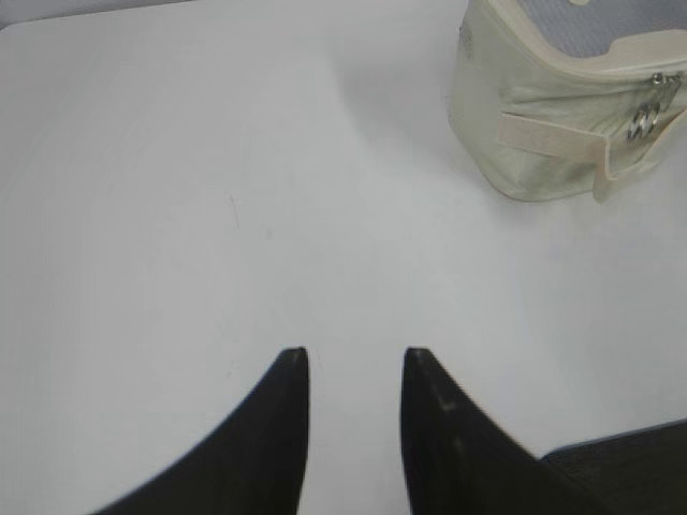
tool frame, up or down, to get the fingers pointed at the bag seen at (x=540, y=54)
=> Up.
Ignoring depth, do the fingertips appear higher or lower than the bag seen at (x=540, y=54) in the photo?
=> Lower.
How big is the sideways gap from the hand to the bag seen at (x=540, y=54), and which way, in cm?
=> Right 11.7 cm.
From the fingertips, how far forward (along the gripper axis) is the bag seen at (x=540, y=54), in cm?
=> Roughly 25.0 cm.
